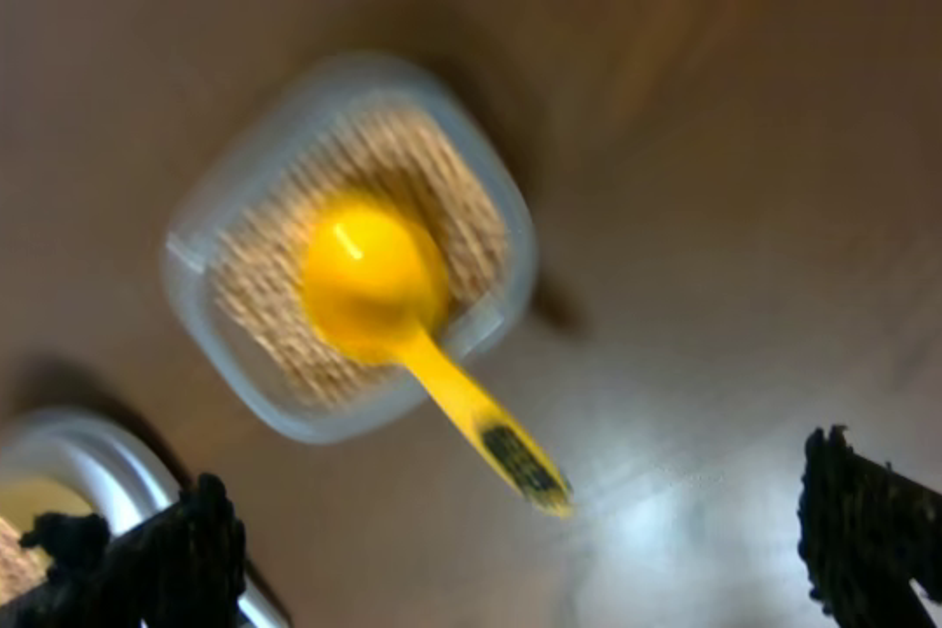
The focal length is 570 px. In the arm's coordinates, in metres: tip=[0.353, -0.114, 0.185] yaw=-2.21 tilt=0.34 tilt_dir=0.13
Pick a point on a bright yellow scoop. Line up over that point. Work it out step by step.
Bright yellow scoop: pixel (374, 269)
Spot straight below the gripper: (596, 308)
Gap right in the picture ≈ -0.092 m
Gap up in the picture ≈ 0.024 m
Picture right, in the arm's axes = (cos(yaw), sin(yaw)) = (cos(-2.21), sin(-2.21)) = (-0.597, -0.803)
Picture up, in the arm's axes = (-sin(yaw), cos(yaw)) = (0.803, -0.597)
Move = gap right · picture right + gap up · picture up = -0.092 · (-0.597, -0.803) + 0.024 · (0.803, -0.597) = (0.074, 0.060) m
New position = tip + move = (0.353, -0.114) + (0.074, 0.060) = (0.427, -0.054) m
Distance to move = √(0.074² + 0.060²) = 0.095 m
Lined up before moving (within 0.02 m)? 0.095 ≥ 0.02, so no
